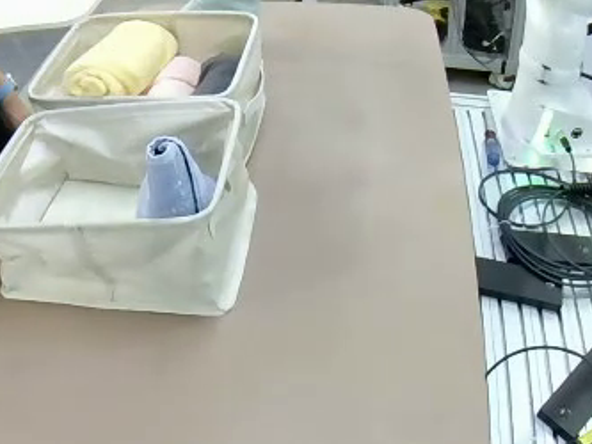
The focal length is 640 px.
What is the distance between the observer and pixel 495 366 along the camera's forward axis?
31.57 inches

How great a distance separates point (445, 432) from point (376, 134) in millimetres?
466

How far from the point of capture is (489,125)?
1.176 meters

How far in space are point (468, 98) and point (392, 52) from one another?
0.807 ft

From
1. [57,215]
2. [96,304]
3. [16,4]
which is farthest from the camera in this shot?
[16,4]

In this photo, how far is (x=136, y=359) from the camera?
2.077 feet

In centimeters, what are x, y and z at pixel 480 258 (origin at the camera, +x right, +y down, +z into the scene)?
(27.7, 4.9, 93.7)

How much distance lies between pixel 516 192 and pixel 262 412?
642 millimetres

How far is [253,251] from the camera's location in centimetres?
74.6

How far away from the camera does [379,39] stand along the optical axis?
1127 millimetres

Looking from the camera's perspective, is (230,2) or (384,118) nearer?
(384,118)

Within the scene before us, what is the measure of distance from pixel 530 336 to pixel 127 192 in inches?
22.59

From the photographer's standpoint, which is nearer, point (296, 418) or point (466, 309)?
point (296, 418)

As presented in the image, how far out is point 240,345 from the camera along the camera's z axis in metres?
0.650

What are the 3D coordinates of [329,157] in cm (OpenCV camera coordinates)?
(4.7, -8.8, 87.4)

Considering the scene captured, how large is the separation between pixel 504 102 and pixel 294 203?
2.052 feet

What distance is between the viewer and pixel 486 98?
49.51 inches

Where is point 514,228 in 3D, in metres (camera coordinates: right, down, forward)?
(0.340, 0.003, 0.966)

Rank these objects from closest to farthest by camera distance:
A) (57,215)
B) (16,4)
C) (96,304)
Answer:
(96,304), (57,215), (16,4)

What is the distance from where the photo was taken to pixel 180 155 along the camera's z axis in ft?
1.873

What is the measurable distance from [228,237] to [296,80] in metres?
0.414

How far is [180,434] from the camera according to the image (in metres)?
0.574

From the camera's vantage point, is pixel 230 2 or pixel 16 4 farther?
pixel 16 4
